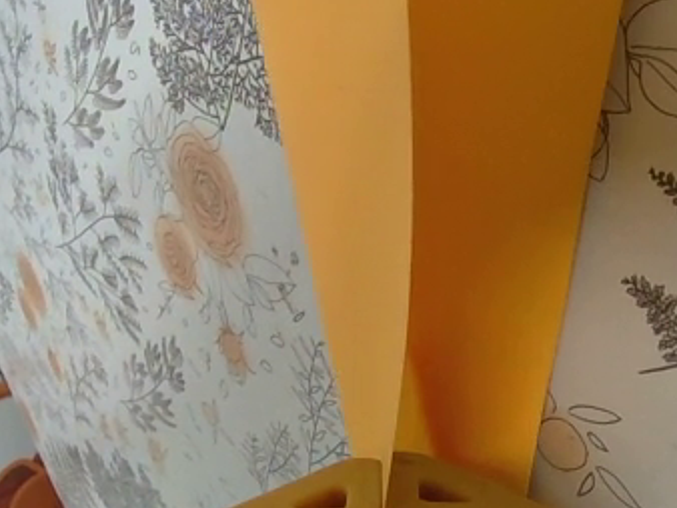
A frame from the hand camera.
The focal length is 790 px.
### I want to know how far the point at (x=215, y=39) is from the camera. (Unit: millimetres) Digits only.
197

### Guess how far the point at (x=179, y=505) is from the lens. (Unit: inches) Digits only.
15

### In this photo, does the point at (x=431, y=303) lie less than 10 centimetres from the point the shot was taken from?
no

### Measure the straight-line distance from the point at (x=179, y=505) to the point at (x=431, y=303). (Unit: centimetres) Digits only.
28

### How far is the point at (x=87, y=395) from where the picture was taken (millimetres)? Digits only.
443

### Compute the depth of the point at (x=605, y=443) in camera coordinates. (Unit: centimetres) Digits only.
14

